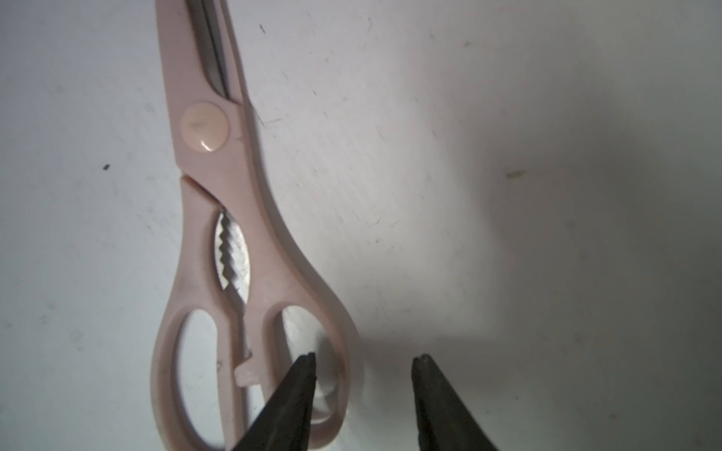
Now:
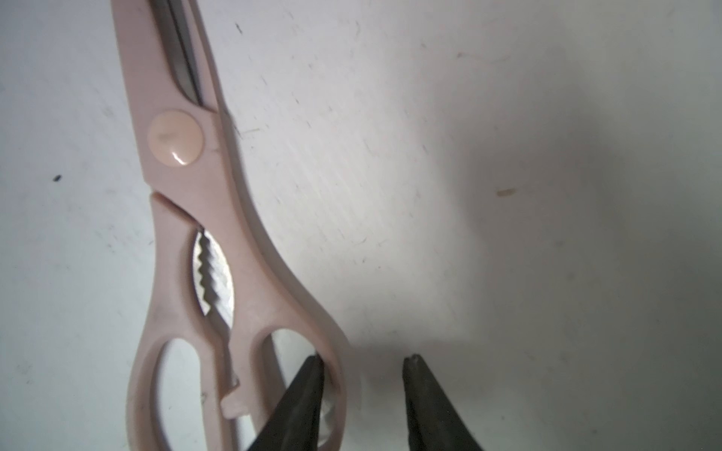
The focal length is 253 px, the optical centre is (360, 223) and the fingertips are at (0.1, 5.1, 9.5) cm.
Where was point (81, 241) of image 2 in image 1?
[124, 222]
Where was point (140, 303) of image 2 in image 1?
[170, 277]
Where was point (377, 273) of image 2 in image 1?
[390, 253]
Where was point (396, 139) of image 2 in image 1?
[407, 126]
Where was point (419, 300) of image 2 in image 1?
[430, 279]
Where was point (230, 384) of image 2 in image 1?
[243, 355]
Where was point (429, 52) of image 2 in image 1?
[437, 42]
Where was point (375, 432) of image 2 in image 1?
[382, 413]
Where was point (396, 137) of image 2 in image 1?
[407, 124]
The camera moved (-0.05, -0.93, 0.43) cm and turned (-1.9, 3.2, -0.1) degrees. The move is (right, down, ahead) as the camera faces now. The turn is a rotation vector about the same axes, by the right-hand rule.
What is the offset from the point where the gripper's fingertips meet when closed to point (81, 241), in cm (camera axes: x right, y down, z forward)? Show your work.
Same point in image 1: (124, 222)
Lens distortion: small
With the camera's turn undone = (124, 222) rotated by (1.9, -3.2, 0.1) degrees = (96, 213)
Parallax in y = 213 − 241 = -28 px
Pixels from centre = 213 − 223 = -10 px
Depth = (focal length × move down − pixels from centre × move ahead) ÷ parallax = (253 × (-0.93) − (-10) × 0.43) ÷ (-28) = (-235.29 − (-4.3)) ÷ (-28) = -230.99 ÷ (-28) = 8.2 cm
Right of the camera = (x − centre x) × depth ÷ focal length = (81 − 360) × 8.2 ÷ 253 = -9.0 cm
Down from the camera = (y − centre y) × depth ÷ focal length = (241 − 223) × 8.2 ÷ 253 = 0.6 cm
Offset = (right, down, depth) − fingertips = (-9.0, 0.6, 8.2) − (0.1, 5.1, 9.5) = (-9.1, -4.5, -1.3) cm
Between the fingers? no
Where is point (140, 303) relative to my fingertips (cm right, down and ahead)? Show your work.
Same point in image 1: (170, 277)
Lens distortion: small
With the camera's turn undone = (170, 277) rotated by (1.9, -3.2, 0.1) degrees = (148, 270)
Parallax in y = 270 − 303 = -33 px
Pixels from centre = 270 − 223 = 47 px
Depth = (focal length × move down − pixels from centre × move ahead) ÷ parallax = (253 × (-0.93) − 47 × 0.43) ÷ (-33) = (-235.29 − 20.21) ÷ (-33) = -255.5 ÷ (-33) = 7.7 cm
Right of the camera ≈ -6.8 cm
Down from the camera ≈ 2.3 cm
Offset = (right, down, depth) − fingertips = (-6.8, 2.3, 7.7) − (0.1, 5.1, 9.5) = (-6.9, -2.8, -1.8) cm
Between the fingers? no
